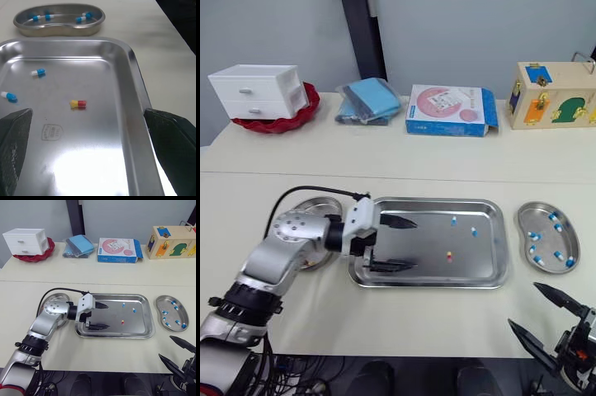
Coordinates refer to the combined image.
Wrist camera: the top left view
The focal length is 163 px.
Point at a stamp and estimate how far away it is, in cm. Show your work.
Position in the image: (50, 131)
Opposite edges: (42, 132), (62, 132)
Size in the image = 62 - 42 = 20 px
Actual size ≈ 2.1 cm
Depth = focal length · actual size / size in the image = 163 · 2.1 / 20 = 17.1 cm
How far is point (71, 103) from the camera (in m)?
0.19
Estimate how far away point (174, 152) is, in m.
0.07
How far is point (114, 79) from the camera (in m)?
0.22
